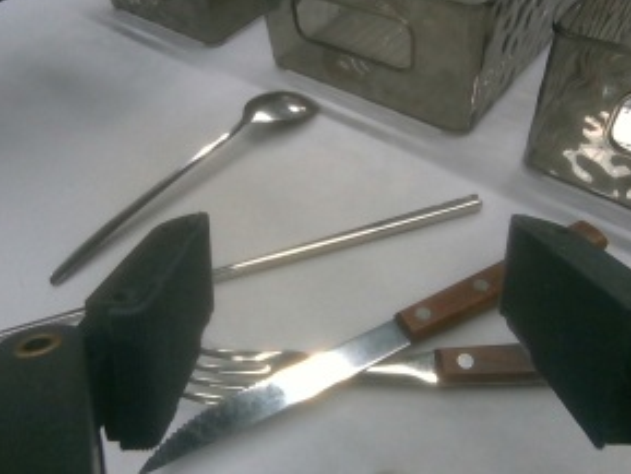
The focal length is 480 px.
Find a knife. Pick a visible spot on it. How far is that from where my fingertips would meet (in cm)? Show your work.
Where the fingertips would meet: pixel (350, 248), depth: about 11.2 cm
Knife: pixel (459, 302), depth: about 18.8 cm
Ahead = object depth - fingertip depth = 18.8 - 11.2 = 7.6 cm
Right of the fingertips: about 4.9 cm
Down from the fingertips: about 2.7 cm
Total distance = sqrt(ahead^2 + right^2 + down^2) = sqrt(7.6^2 + 4.9^2 + 2.7^2) = 9.4 cm
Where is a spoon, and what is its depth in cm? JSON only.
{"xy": [278, 108], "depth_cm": 29.0}
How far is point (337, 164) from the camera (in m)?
0.26
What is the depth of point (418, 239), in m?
0.23
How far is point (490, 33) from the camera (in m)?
0.23
